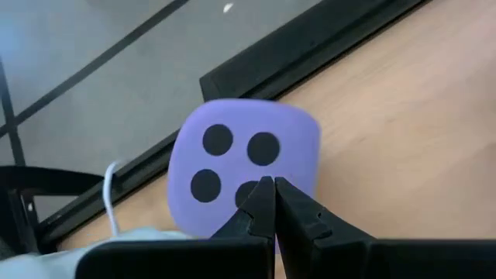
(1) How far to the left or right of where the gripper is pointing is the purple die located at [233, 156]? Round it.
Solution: 2 centimeters left.
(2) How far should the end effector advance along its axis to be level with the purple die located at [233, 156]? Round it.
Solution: 3 centimeters.
